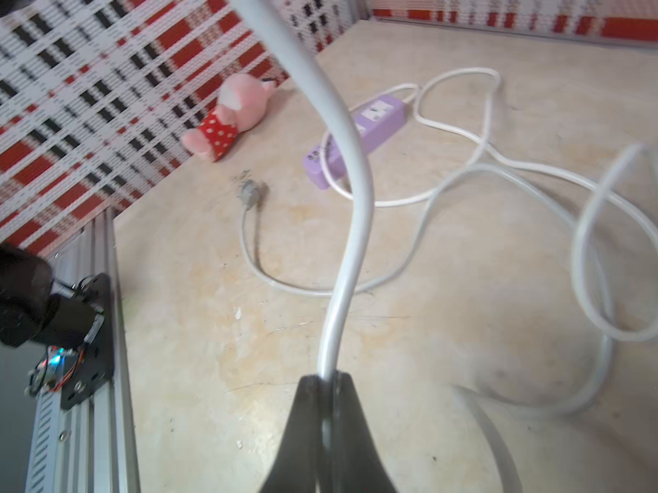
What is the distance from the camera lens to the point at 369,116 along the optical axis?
0.40m

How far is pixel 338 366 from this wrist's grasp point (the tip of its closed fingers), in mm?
178

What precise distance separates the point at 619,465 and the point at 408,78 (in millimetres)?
492

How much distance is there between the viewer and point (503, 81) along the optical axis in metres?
0.38

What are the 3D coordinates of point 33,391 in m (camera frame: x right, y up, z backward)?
(-0.417, -0.191, -0.382)

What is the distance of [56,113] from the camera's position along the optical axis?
1.619 ft

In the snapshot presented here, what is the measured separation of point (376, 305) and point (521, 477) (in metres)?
0.15

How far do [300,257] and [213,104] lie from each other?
486 millimetres

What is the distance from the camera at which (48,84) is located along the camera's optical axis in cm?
46.8

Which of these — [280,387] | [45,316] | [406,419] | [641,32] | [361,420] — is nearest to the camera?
[361,420]

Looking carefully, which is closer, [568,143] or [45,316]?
[568,143]

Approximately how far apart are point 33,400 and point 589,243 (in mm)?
685

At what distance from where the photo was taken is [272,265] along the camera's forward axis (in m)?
0.36

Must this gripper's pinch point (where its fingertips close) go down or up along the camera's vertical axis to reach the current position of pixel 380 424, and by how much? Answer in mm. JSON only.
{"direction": "down", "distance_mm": 87}

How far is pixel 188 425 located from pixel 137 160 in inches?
21.73

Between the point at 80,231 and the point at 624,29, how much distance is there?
39.59 inches

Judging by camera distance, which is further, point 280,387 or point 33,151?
point 33,151

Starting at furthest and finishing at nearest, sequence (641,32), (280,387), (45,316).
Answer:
(641,32) → (45,316) → (280,387)

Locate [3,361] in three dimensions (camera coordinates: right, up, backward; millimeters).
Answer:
(-544, -179, -451)

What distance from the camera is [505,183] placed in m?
0.30

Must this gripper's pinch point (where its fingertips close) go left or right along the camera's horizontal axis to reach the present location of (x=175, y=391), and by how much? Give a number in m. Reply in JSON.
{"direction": "left", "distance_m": 0.173}

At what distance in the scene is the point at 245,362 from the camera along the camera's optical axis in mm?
300

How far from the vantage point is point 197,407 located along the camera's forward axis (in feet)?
0.96

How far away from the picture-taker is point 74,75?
1.574 ft

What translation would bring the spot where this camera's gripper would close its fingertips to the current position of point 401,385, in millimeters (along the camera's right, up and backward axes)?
(63, -61, -143)

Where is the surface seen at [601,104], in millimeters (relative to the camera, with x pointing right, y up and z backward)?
(303, 148, -311)

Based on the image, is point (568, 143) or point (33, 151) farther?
point (33, 151)
